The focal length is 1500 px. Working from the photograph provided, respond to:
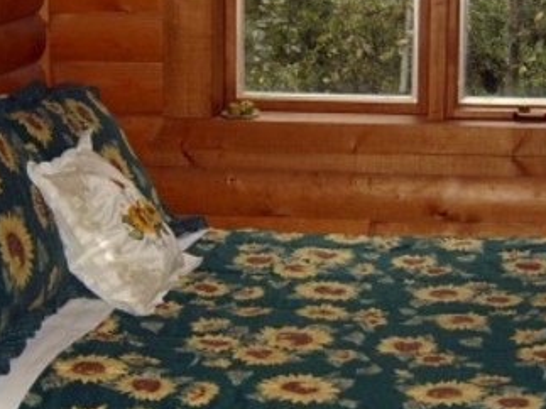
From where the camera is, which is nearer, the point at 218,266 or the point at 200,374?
the point at 200,374

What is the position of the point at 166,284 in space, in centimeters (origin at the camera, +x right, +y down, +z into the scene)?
(-25, 19, 349)

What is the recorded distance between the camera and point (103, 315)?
3283 millimetres

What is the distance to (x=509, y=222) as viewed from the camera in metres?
4.53

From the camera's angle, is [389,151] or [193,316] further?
[389,151]

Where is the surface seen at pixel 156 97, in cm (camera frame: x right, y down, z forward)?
(-36, -33, 464)

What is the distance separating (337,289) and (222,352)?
562 millimetres

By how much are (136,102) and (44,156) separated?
1184 millimetres

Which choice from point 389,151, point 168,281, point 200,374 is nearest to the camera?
point 200,374

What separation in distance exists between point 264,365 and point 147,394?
279 mm

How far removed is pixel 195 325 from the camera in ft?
10.7

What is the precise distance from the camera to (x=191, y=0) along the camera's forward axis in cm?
460

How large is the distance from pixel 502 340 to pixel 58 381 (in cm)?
95

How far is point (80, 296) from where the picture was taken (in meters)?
3.36

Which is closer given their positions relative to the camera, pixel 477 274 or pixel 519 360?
pixel 519 360

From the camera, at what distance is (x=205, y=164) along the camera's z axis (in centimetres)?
463

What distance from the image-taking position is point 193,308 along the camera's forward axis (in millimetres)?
3385

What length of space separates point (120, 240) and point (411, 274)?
0.76 metres

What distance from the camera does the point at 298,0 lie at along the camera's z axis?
4710 millimetres

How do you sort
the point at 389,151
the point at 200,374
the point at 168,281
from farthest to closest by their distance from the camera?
the point at 389,151
the point at 168,281
the point at 200,374

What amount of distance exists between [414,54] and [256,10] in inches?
20.4

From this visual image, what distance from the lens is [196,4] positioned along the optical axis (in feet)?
15.1

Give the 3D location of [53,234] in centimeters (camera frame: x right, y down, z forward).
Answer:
(-48, 6, 329)
